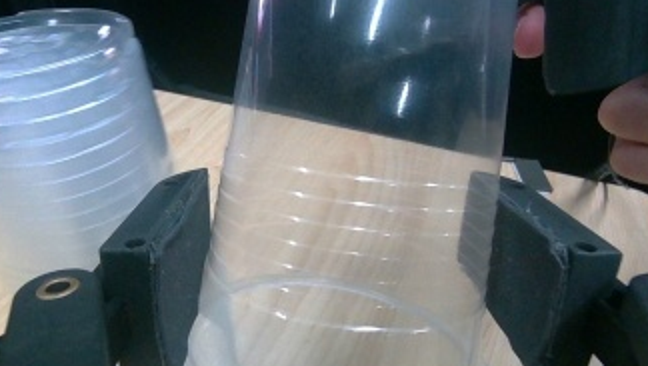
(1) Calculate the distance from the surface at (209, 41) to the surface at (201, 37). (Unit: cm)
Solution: approx 3.0 cm
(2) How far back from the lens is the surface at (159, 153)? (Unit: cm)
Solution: Roughly 10.5 cm.
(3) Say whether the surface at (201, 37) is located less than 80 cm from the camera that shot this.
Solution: no
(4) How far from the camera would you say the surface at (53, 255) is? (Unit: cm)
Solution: Estimated at 10.6 cm.
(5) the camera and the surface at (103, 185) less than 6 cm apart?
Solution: no
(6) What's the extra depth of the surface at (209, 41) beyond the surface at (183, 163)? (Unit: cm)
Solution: Something like 112.4 cm.
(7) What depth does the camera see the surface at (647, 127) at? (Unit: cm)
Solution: Depth: 15.3 cm.
